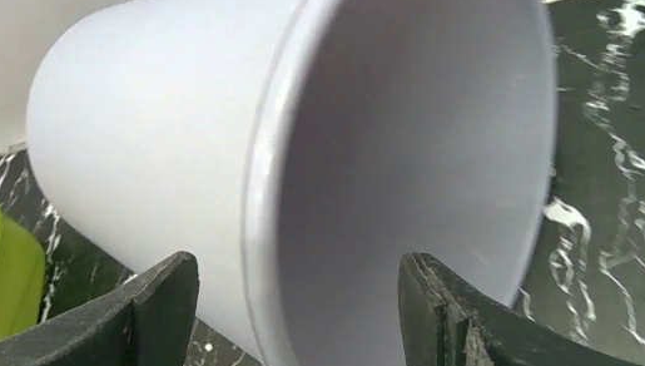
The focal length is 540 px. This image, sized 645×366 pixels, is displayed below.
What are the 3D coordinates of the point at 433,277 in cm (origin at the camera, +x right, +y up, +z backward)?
(2.4, -2.1, -11.8)

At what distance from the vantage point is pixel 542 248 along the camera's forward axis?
34.8 centimetres

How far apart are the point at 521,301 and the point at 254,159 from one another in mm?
239

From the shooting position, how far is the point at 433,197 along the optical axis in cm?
32.5

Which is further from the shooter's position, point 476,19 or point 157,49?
point 476,19

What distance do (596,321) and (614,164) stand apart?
0.336ft

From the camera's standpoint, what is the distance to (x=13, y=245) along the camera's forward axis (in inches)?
21.33

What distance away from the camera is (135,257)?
0.28 m

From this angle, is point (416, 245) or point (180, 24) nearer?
point (180, 24)

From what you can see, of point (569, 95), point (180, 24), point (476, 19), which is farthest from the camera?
point (569, 95)

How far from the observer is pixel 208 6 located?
0.23 m

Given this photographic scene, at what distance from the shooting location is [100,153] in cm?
27.5

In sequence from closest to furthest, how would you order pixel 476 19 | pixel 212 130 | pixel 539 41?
pixel 212 130 < pixel 476 19 < pixel 539 41

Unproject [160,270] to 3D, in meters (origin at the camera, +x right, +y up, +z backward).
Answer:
(-0.036, -0.020, -0.122)

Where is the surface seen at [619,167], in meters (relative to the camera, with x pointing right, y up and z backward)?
(0.191, 0.010, -0.347)

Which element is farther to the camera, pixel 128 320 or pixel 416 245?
pixel 416 245

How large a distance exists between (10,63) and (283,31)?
1.756 ft

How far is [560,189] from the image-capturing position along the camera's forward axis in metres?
0.36

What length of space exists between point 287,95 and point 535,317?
0.800 ft

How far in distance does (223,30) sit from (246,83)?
1.42 inches

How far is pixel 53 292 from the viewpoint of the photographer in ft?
1.86

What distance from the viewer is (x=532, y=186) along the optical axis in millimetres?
342

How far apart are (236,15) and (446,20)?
0.11 m
